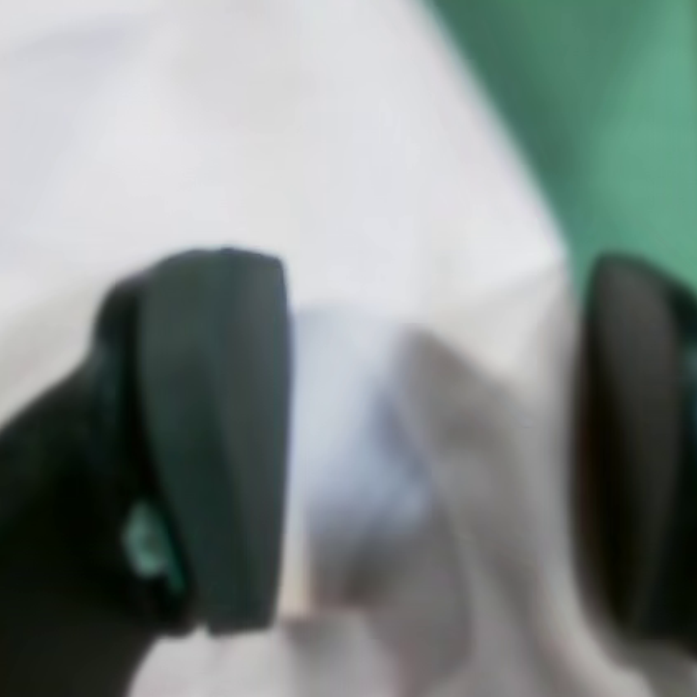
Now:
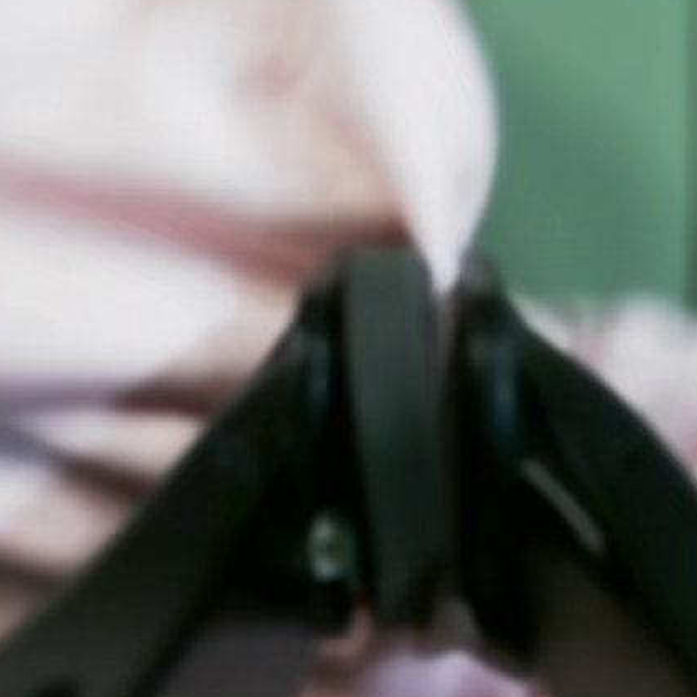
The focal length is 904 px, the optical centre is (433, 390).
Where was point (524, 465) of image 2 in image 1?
on the gripper
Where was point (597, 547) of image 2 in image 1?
on the gripper
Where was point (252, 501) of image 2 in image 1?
on the gripper
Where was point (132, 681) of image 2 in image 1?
on the gripper
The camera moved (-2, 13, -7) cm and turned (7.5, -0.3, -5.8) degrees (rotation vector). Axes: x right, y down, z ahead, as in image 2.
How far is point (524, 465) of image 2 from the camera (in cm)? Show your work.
Same point in image 1: it moves with the camera, so can't triangulate
Estimated depth ≈ 9.0 cm
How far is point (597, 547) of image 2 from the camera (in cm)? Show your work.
Same point in image 1: it moves with the camera, so can't triangulate
Estimated depth ≈ 7.5 cm
